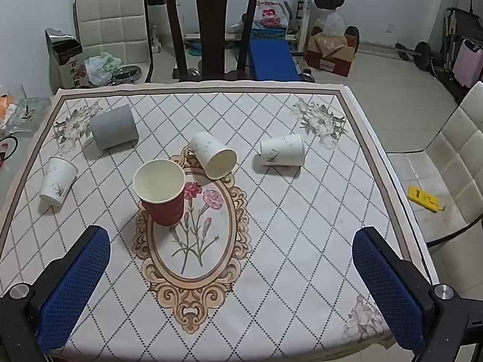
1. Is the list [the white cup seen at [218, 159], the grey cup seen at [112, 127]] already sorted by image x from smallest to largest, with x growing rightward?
no
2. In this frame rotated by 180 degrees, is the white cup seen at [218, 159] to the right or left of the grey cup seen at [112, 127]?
left
